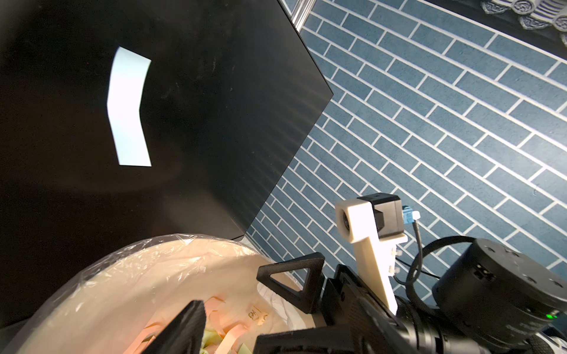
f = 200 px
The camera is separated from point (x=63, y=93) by 0.115 m.
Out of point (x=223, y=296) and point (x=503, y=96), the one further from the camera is point (x=503, y=96).
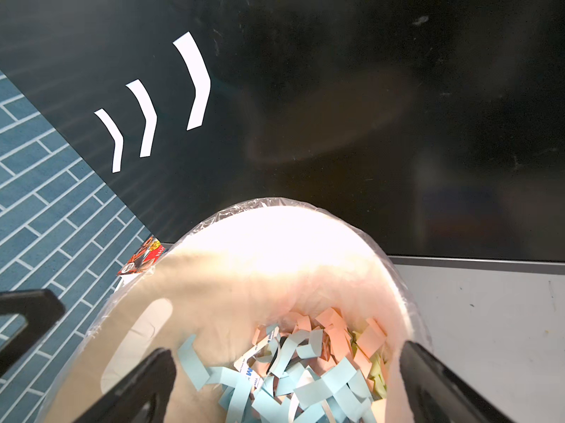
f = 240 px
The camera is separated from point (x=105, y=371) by 0.206 m.
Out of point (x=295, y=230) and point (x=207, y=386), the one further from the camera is point (x=207, y=386).
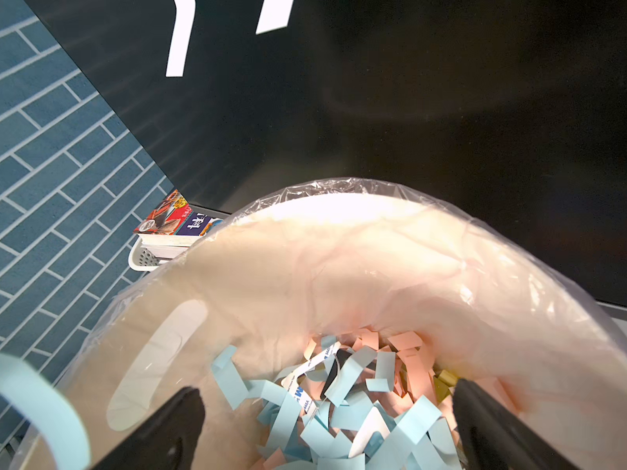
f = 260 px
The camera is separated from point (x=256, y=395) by 0.273 m.
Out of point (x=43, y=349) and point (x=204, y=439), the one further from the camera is point (x=43, y=349).
